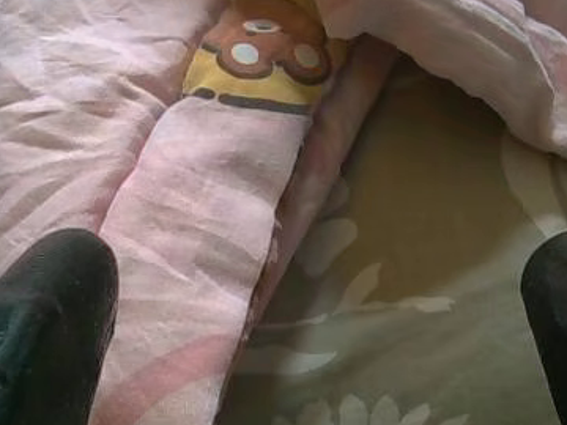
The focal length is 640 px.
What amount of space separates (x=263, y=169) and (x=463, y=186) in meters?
0.085

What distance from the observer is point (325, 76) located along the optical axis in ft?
0.757

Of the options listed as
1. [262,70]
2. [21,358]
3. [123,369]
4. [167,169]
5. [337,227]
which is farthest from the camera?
[337,227]

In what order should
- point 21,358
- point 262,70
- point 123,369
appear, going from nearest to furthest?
point 21,358, point 123,369, point 262,70

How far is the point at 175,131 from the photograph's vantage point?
0.206 meters

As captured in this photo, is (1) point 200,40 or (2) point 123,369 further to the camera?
(1) point 200,40

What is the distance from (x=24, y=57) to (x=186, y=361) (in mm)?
139

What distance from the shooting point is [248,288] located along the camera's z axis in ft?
0.611

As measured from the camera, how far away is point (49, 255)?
8.6 centimetres

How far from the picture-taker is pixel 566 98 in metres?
0.228

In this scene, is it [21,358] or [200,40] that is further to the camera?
[200,40]

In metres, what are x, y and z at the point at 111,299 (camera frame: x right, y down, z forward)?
(-0.027, 0.014, 0.099)

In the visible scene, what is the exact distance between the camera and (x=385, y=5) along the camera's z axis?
19.8 cm

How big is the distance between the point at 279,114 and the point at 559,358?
0.141 meters

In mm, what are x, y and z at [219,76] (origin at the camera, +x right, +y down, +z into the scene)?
(-21, -45, 216)

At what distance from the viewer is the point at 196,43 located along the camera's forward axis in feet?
0.765

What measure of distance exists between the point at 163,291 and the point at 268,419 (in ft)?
0.254

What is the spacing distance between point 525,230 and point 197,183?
123 millimetres

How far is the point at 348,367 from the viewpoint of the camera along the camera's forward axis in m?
0.227

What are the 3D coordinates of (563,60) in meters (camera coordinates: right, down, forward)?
(0.099, -0.054, 0.229)

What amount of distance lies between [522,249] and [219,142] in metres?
0.117

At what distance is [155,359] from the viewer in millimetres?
167

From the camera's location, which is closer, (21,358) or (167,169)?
(21,358)
